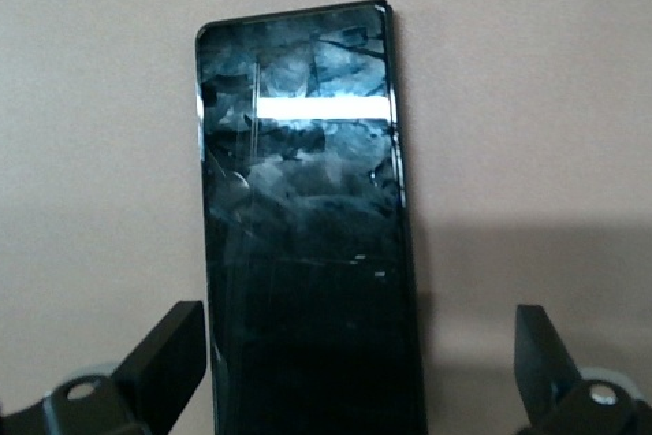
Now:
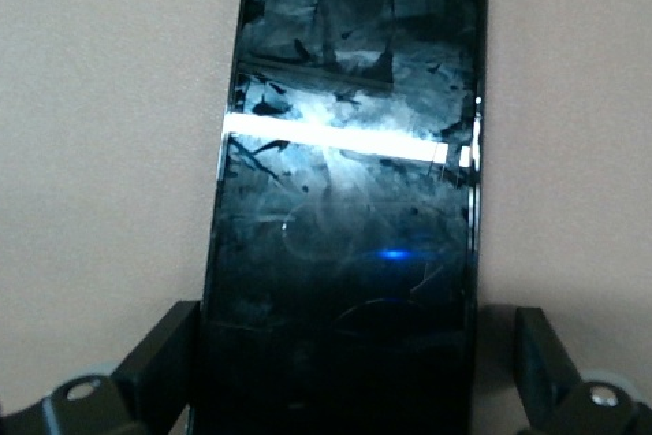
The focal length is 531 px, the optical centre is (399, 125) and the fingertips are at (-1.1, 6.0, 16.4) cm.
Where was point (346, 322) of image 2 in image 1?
[319, 331]
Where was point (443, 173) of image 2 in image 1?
[374, 207]
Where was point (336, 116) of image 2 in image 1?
[285, 173]
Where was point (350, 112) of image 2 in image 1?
[295, 168]
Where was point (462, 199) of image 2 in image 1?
[392, 226]
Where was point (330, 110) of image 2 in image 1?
[279, 168]
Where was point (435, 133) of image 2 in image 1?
[363, 175]
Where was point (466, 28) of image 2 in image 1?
[378, 82]
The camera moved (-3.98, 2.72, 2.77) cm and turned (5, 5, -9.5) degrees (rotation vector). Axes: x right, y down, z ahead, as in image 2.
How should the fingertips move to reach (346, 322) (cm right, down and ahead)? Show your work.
Match in image 1: (319, 331)
Lens distortion: small
Corrected for the turn = (319, 331) rotated by (-5, -5, 9.5) degrees = (228, 370)
Shift in x = 228 − 346 = -118 px
Pixels from centre = 228 − 399 = -171 px
Depth = (focal length × move right − pixels from centre × move ahead) / shift = (531 × (-3.98) − (-171) × 2.77) / (-118) = (-2113.38 − (-473.67)) / (-118) = -1639.71 / (-118) = 13.9 cm
Right of the camera = (x − centre x) × depth / focal length = (346 − 399) × 13.9 / 531 = -1.4 cm
Down from the camera = (y − centre y) × depth / focal length = (322 − 125) × 13.9 / 531 = 5.2 cm
From the fingertips = (right, down, depth) − fingertips = (-1.4, 5.2, 13.9) − (-1.1, 6.0, 16.4) = (-0.3, -0.8, -2.5) cm
Between the fingers? maybe
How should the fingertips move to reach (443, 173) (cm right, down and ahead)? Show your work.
Match in image 1: (374, 207)
Lens distortion: small
Corrected for the turn = (374, 207) rotated by (-5, -5, 9.5) degrees = (309, 247)
Shift in x = 309 − 443 = -134 px
Pixels from centre = 309 − 399 = -90 px
Depth = (focal length × move right − pixels from centre × move ahead) / shift = (531 × (-3.98) − (-90) × 2.77) / (-134) = (-2113.38 − (-249.3)) / (-134) = -1864.08 / (-134) = 13.9 cm
Right of the camera = (x − centre x) × depth / focal length = (443 − 399) × 13.9 / 531 = 1.2 cm
Down from the camera = (y − centre y) × depth / focal length = (173 − 125) × 13.9 / 531 = 1.3 cm
From the fingertips = (right, down, depth) − fingertips = (1.2, 1.3, 13.9) − (-1.1, 6.0, 16.4) = (2.3, -4.7, -2.5) cm
Between the fingers? no
